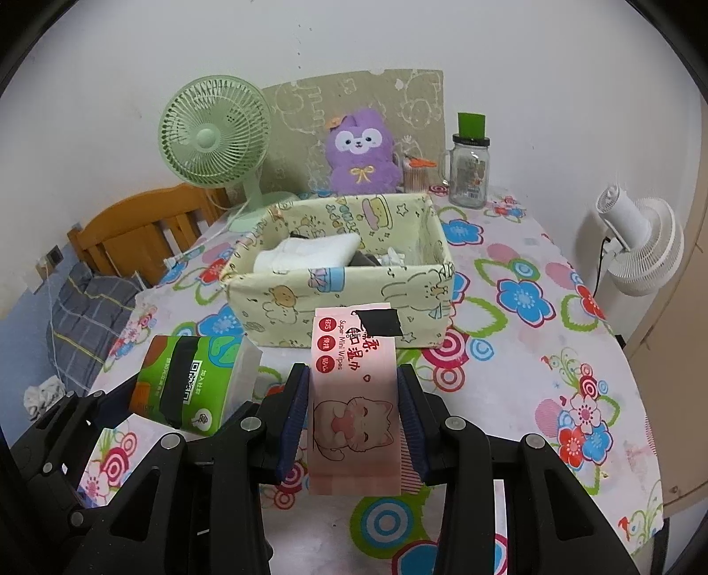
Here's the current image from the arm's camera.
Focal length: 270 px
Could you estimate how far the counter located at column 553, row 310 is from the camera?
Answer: 26 cm
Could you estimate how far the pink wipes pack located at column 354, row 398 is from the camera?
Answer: 11 cm
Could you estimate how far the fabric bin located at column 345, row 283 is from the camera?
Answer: 20 cm
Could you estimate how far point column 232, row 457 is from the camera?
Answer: 6 cm
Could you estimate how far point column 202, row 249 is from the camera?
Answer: 48 cm
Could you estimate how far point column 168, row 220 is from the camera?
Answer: 67 cm
